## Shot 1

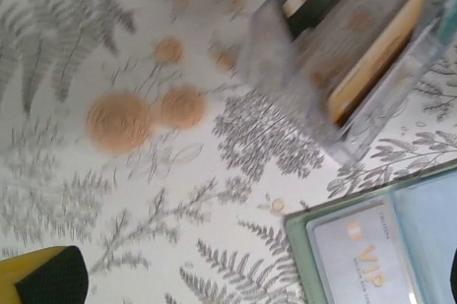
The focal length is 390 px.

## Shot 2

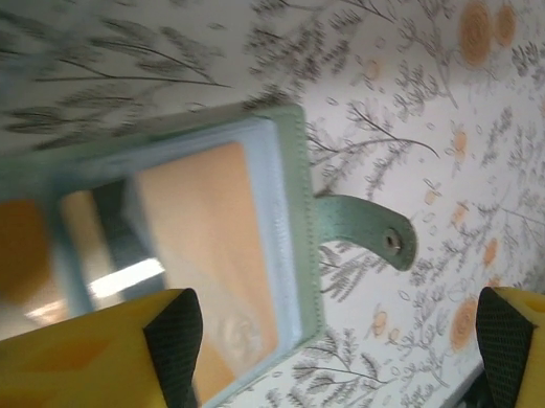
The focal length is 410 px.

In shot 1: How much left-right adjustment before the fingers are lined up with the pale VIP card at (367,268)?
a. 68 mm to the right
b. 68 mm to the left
a
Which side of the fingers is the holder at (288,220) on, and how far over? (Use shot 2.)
18 mm to the left.
